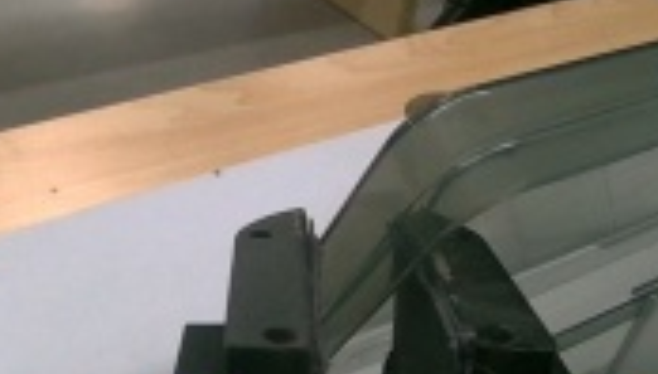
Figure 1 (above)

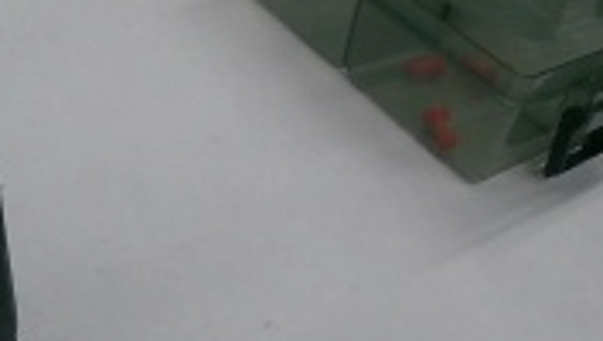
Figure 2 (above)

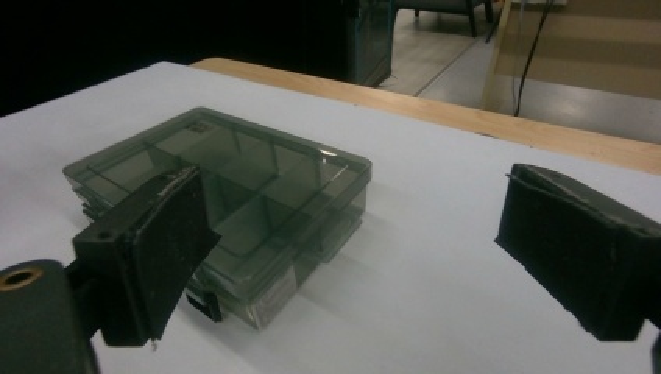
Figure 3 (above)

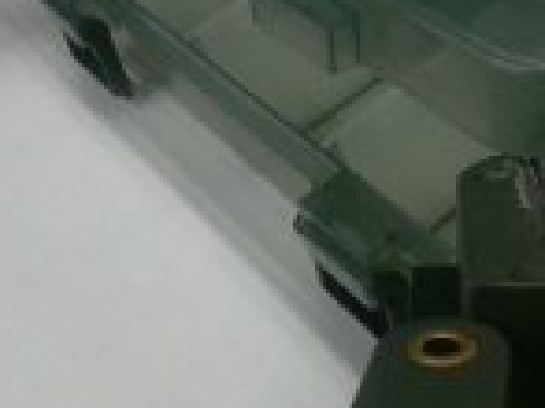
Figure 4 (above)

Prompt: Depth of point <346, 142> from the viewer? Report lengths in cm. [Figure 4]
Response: 20.0 centimeters

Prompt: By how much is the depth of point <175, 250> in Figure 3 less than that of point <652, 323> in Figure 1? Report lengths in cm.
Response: 17.0 centimeters

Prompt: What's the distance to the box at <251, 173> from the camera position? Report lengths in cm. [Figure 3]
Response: 26.2 centimeters

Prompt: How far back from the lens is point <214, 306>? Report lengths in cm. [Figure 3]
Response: 19.4 centimeters

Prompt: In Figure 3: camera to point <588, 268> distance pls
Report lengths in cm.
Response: 7.0 centimeters

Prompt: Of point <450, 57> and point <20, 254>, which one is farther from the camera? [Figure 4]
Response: Point <20, 254>

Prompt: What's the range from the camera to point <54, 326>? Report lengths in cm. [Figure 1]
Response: 26.5 centimeters

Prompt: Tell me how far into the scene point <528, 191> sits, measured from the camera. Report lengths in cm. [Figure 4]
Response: 9.6 centimeters

